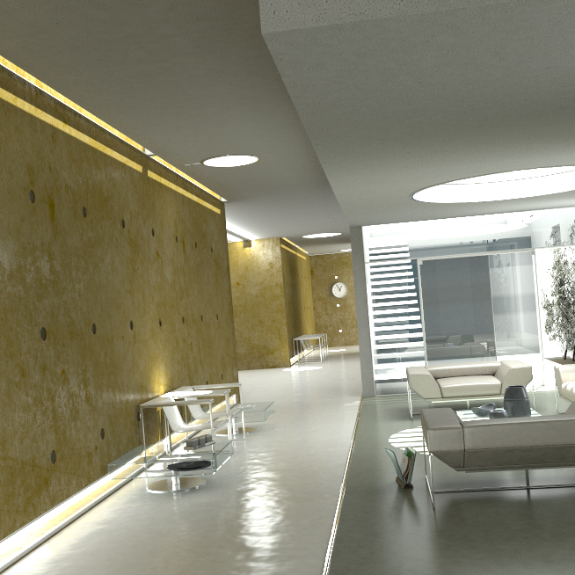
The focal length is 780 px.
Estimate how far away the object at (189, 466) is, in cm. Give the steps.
Edges: (167, 467), (211, 463)
Physical size: about 38.0 cm
Size in pixels = sqrt((211 - 167)^2 + (467 - 463)^2) = 44 px
Distance from the camera = focal length * physical size / size in pixels = 780 * 38.0 / 44 = 673.6 cm
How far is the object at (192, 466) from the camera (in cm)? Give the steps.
Edges: (173, 465), (207, 462)
Physical size: about 29.4 cm
Size in pixels = sqrt((207 - 173)^2 + (465 - 462)^2) = 34 px
Distance from the camera = focal length * physical size / size in pixels = 780 * 29.4 / 34 = 674.5 cm
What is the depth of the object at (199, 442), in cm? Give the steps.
Edges: (185, 444), (212, 439)
Physical size: about 24.9 cm
Size in pixels = sqrt((212 - 185)^2 + (444 - 439)^2) = 27 px
Distance from the camera = focal length * physical size / size in pixels = 780 * 24.9 / 27 = 719.3 cm
